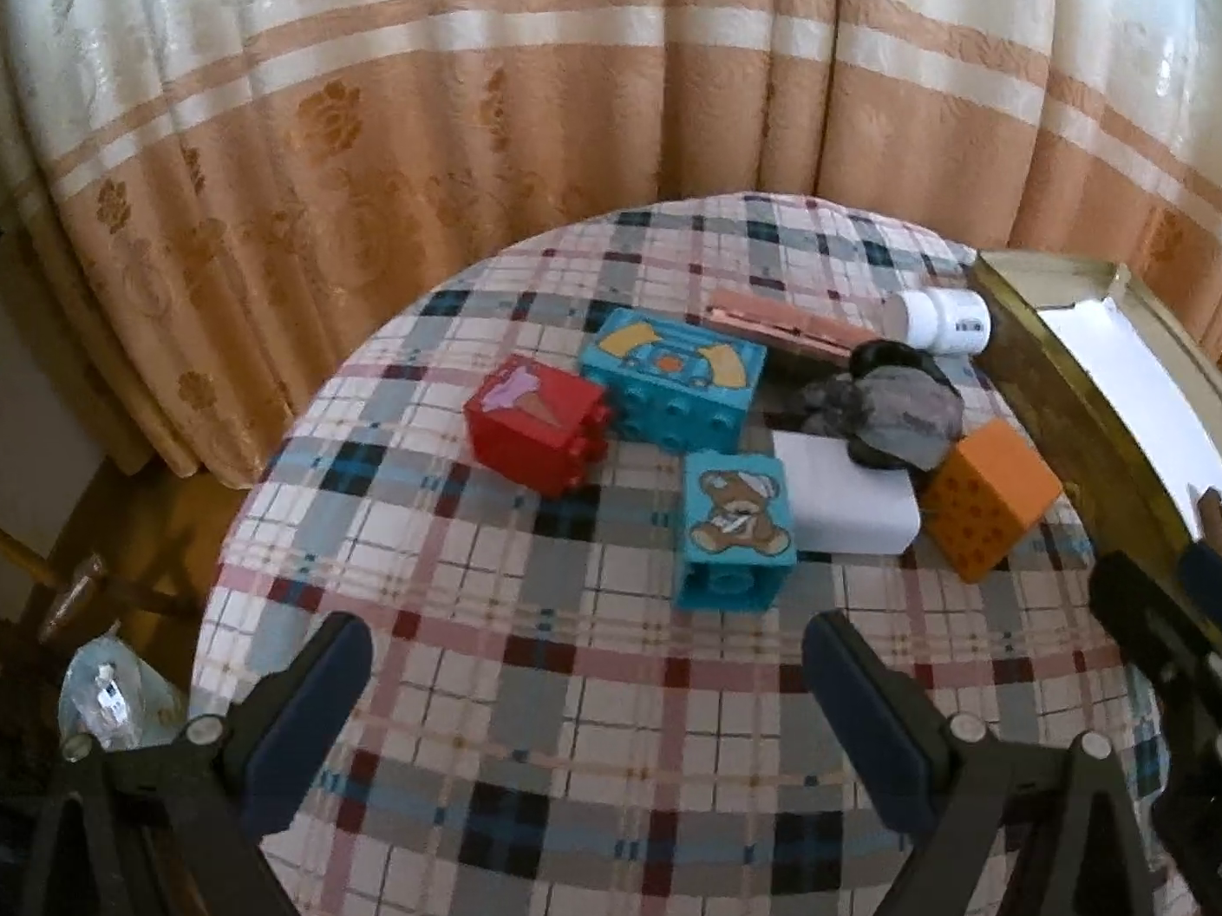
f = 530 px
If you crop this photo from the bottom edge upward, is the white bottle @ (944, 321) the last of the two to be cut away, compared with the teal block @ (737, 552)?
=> yes
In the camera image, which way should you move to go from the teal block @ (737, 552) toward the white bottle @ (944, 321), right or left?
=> right
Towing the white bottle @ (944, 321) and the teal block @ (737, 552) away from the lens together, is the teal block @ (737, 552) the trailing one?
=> yes
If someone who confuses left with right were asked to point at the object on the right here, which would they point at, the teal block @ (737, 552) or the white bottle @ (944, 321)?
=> the teal block
